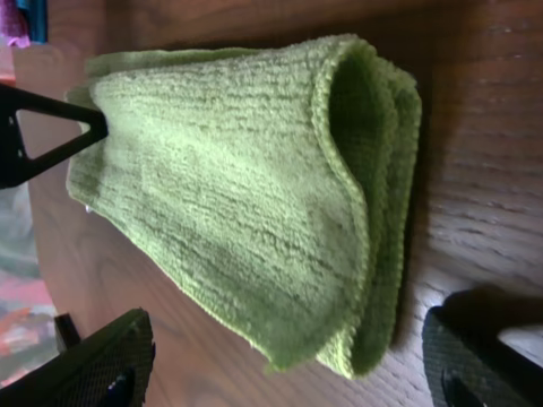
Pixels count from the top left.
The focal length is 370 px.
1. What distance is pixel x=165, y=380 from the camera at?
I'd say 26.9 cm.
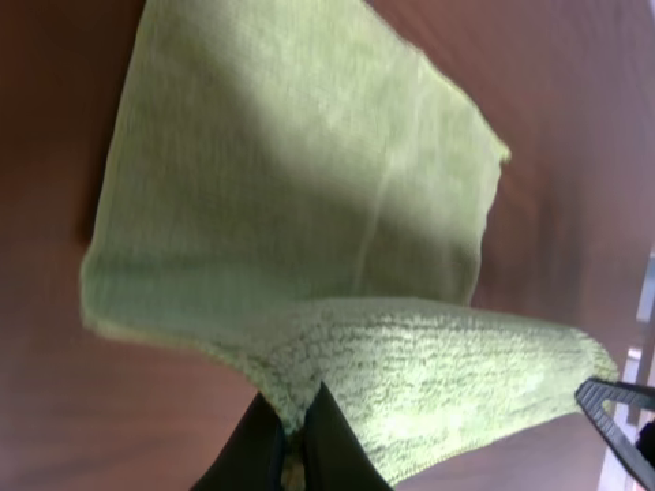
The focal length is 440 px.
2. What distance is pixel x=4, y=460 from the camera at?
I'd say 14.6 cm.
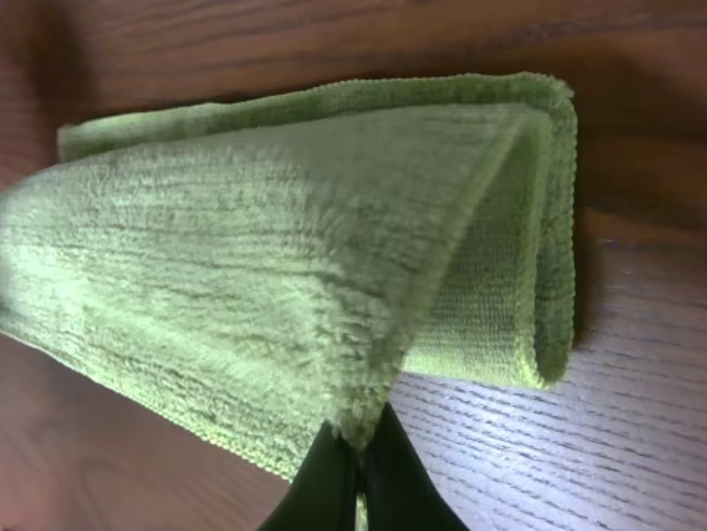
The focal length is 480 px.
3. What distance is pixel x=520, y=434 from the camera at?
I'd say 14.6 cm.
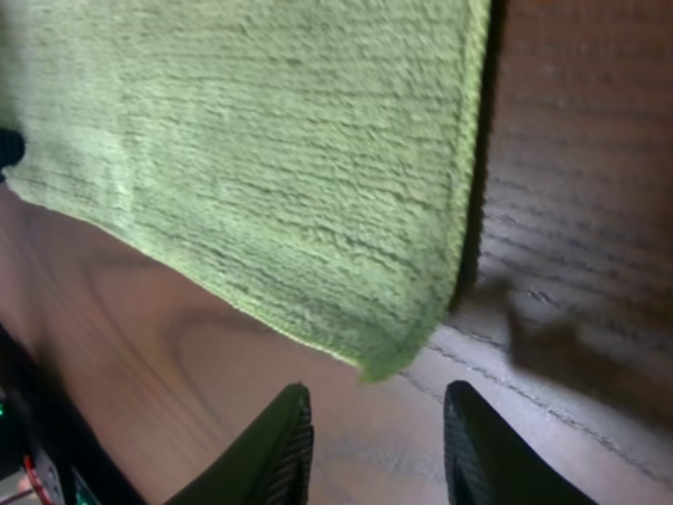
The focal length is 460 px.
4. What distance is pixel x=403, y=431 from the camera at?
I'd say 12.9 cm.
